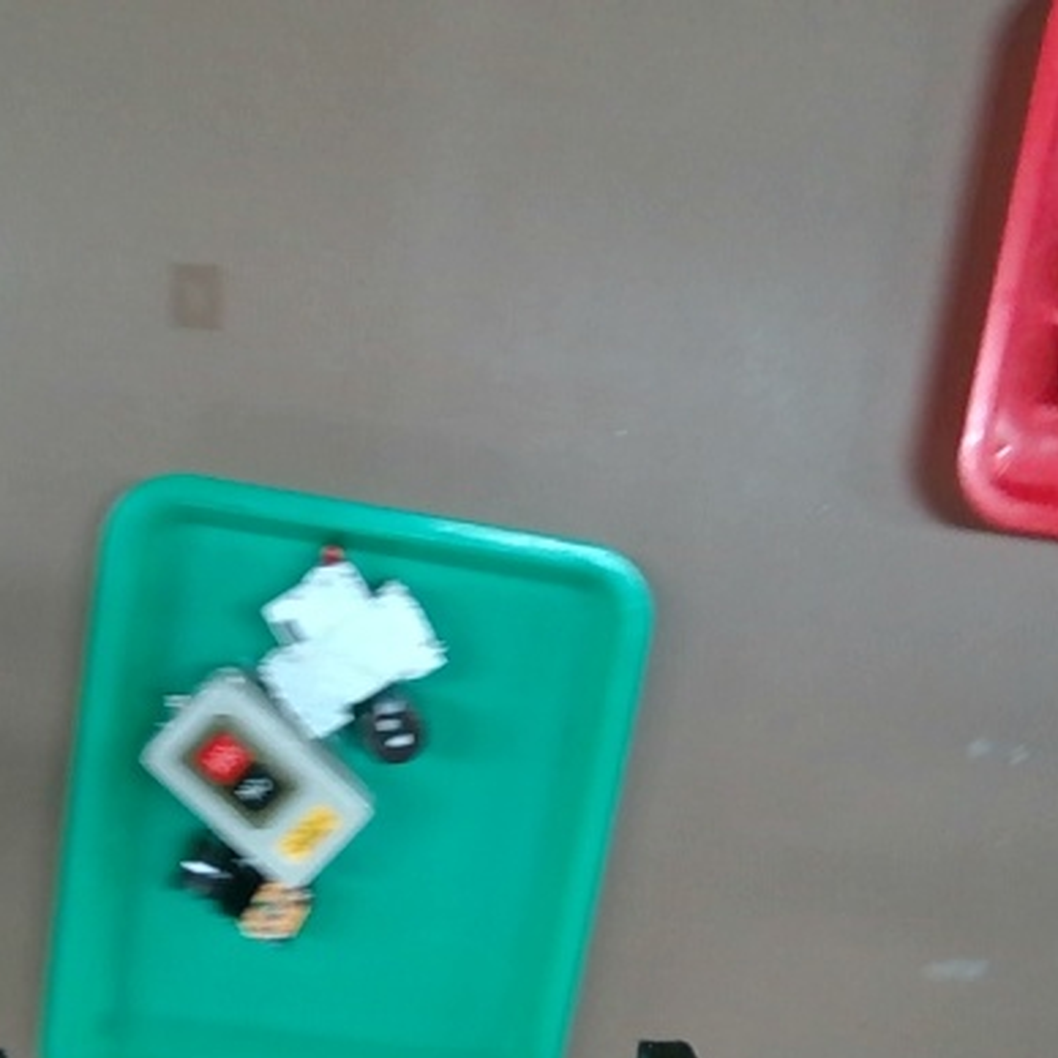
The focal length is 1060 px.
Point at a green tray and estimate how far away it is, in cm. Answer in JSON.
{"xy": [402, 1029], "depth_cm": 56.5}
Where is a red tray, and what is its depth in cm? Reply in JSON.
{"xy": [1045, 464], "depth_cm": 53.4}
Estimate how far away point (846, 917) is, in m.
0.572
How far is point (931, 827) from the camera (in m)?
0.566
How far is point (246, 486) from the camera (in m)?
0.492
